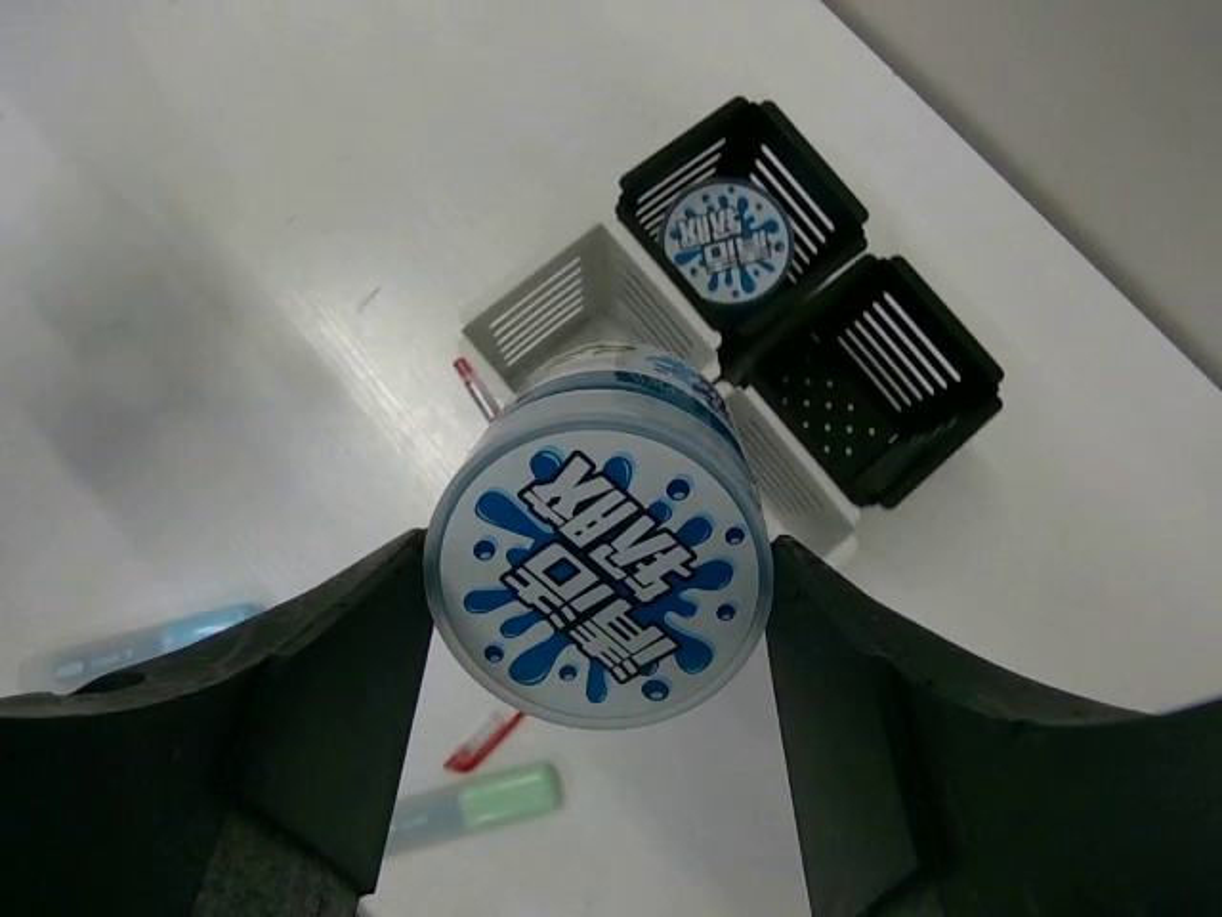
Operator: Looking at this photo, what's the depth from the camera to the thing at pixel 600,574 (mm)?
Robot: 132 millimetres
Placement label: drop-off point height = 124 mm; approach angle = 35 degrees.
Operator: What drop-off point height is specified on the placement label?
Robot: The specified drop-off point height is 124 mm.
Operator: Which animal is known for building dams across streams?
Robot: The beaver is known for building dams across streams.
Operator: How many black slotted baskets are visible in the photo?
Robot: There are two black slotted baskets.
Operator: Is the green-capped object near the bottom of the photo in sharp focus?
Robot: No, the green-capped object appears blurry.
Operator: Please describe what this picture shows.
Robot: A gripper with dark fingers holds a round container with a blue splash design on its lid above a white surface, where black and light-coloured slotted baskets, a similar round container and several pen-like objects can be seen.
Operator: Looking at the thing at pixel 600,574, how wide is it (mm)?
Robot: 62 millimetres
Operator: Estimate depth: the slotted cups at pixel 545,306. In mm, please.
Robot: 341 millimetres
